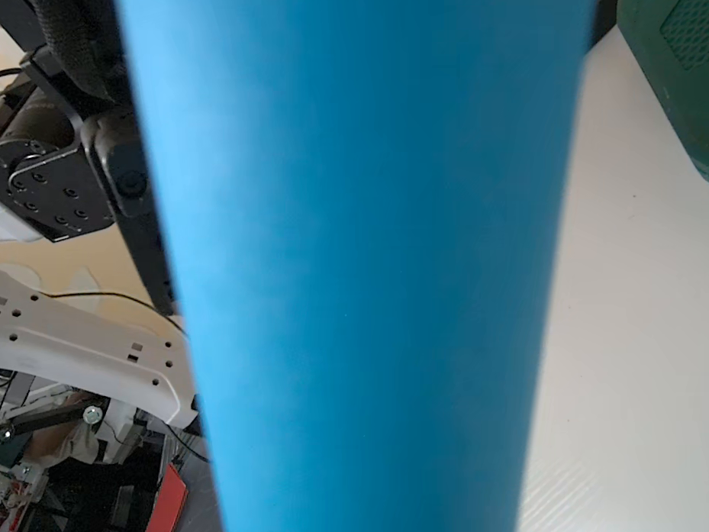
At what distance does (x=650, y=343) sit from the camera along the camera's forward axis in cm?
28.5

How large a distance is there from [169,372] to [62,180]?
24.9 cm

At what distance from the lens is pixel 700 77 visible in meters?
0.27

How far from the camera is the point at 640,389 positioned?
0.911 feet

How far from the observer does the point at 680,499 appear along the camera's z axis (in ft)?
0.79

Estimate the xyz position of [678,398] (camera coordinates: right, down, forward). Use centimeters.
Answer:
(16.7, 6.3, 25.8)

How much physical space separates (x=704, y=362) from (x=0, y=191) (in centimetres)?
36.3

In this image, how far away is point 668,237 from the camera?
30.6 centimetres

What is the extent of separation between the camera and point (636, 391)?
279mm

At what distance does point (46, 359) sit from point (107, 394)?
2.24 inches

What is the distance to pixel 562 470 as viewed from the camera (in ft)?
0.99

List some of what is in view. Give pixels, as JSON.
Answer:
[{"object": "paper", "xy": [364, 230]}]

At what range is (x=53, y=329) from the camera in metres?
0.41

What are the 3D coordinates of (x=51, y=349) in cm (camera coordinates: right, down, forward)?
(-24.1, 6.3, 41.1)
